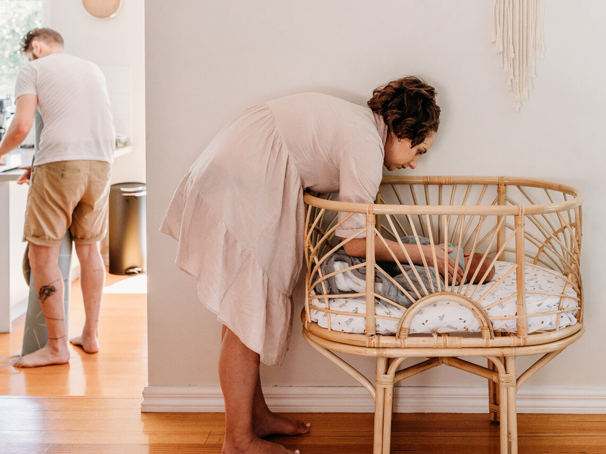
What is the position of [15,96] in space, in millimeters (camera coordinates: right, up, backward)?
(-1169, 532, -2804)

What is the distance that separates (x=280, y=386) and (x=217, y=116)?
36.1 inches

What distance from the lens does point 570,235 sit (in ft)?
6.42

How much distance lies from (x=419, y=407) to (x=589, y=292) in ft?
2.23

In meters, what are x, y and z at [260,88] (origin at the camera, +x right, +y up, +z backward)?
(-0.14, 0.44, -2.22)

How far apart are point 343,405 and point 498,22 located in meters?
1.34

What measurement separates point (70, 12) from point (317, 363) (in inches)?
137

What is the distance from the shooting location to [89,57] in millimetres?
4747

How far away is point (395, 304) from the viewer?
69.5 inches

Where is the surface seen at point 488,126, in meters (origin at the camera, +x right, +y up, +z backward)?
(0.60, 0.33, -2.25)

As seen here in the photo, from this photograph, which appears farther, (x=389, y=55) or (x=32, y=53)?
(x=32, y=53)

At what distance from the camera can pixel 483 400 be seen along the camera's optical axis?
2.32 meters

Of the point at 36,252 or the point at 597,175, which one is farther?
the point at 36,252

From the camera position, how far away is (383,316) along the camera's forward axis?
1762 millimetres

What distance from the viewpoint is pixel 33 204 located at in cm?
284

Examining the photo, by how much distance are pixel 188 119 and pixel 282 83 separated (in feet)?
1.06

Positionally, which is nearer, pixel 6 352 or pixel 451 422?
pixel 451 422

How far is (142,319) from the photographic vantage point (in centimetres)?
350

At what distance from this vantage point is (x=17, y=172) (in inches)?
126

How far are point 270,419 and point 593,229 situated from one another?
121 centimetres

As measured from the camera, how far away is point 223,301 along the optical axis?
1902 mm
